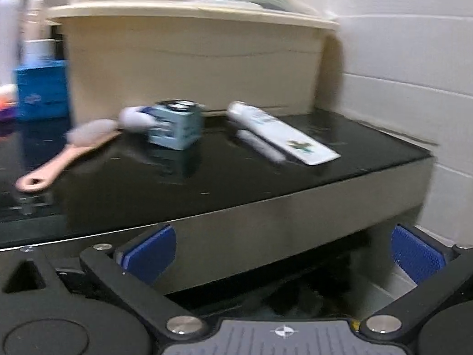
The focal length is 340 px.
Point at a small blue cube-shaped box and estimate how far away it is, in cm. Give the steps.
Location: (177, 127)
Opposite edges: (174, 100), (174, 149)
Span in the image = 149 − 100 = 49 px
Real span ≈ 5.2 cm
Distance = focal length × real span ÷ span in the image = 340 × 5.2 ÷ 49 = 36.1 cm
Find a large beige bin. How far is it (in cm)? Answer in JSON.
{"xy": [132, 53], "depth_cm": 36.2}
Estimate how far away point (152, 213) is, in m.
0.22
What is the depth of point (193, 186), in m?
0.27
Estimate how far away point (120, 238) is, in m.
0.20
